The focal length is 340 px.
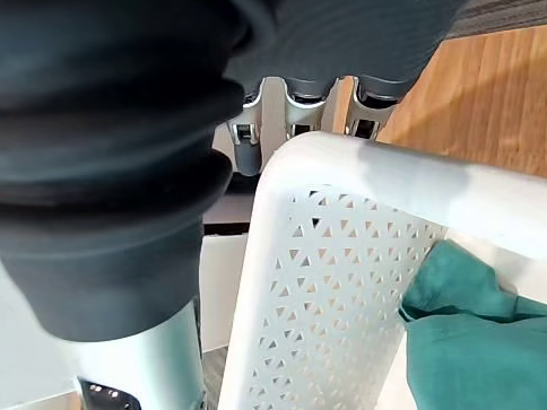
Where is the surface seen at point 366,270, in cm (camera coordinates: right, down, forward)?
(5.1, 3.6, 18.1)

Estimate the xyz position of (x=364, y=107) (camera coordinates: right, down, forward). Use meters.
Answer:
(0.033, -0.035, 0.121)

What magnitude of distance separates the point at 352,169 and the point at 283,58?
5.0 centimetres

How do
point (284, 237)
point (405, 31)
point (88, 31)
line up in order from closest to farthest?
1. point (88, 31)
2. point (405, 31)
3. point (284, 237)

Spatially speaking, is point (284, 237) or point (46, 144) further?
point (284, 237)

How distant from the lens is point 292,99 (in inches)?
4.46

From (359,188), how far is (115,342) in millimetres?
74

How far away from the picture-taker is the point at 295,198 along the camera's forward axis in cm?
12.4

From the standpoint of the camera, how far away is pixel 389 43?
0.200ft

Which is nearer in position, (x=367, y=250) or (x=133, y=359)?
(x=133, y=359)

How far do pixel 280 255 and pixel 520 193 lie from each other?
0.088 meters

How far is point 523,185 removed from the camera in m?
0.068

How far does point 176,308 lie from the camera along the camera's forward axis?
0.226 feet

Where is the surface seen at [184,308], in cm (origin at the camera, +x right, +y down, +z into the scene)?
(-1.8, 2.1, 7.1)

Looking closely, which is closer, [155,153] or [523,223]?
[155,153]

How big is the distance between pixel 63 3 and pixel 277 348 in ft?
0.518

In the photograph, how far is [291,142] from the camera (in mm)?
119

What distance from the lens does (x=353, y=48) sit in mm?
62

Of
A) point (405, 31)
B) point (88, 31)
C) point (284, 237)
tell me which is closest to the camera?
point (88, 31)

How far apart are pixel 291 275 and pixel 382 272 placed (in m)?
0.070

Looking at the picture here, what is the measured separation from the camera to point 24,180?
0.134 ft

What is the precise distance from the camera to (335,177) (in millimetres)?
109
